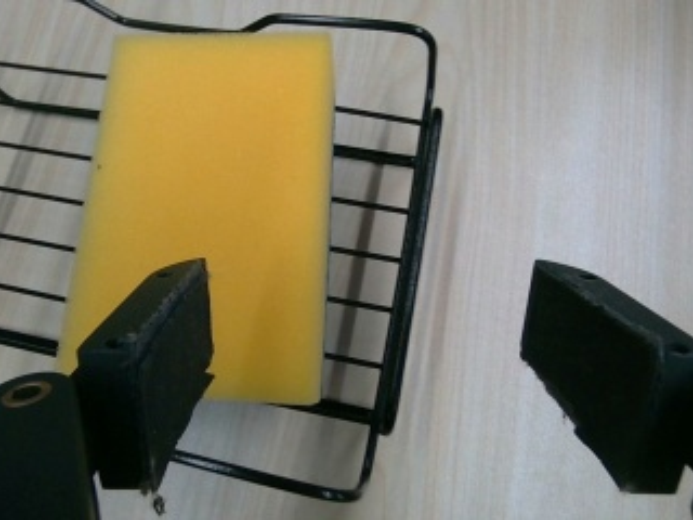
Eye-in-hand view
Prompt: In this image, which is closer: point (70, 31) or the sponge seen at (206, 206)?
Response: the sponge seen at (206, 206)

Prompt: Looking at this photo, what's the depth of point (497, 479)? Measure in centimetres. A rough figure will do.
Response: approximately 17 centimetres

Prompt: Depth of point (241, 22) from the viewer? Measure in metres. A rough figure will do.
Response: approximately 0.22 metres

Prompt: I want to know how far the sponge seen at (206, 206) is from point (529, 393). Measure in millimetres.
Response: approximately 135 millimetres

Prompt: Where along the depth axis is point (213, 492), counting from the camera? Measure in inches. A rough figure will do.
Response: approximately 7 inches

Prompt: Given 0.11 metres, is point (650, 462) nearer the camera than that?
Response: yes

